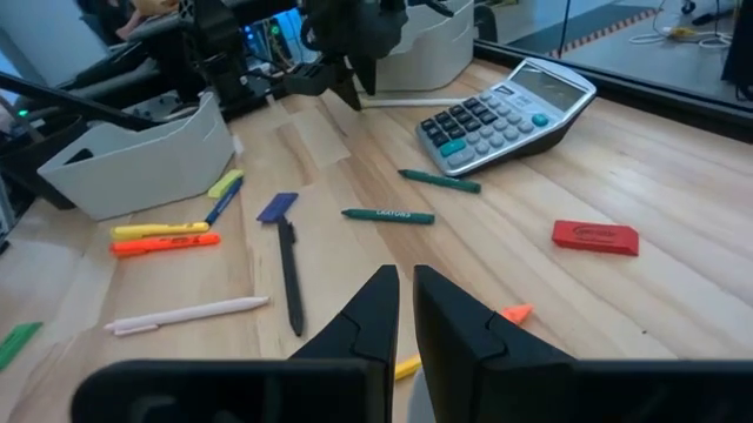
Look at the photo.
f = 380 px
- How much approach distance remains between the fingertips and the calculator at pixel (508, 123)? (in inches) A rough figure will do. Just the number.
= 11
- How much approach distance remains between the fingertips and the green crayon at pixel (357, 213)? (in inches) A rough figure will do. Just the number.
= 9
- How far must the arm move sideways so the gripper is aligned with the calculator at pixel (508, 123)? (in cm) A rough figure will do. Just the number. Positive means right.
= +12
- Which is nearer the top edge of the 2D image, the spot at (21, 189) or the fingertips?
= the spot at (21, 189)
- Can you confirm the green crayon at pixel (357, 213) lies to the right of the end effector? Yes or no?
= no
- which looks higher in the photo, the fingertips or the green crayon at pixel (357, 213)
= the green crayon at pixel (357, 213)
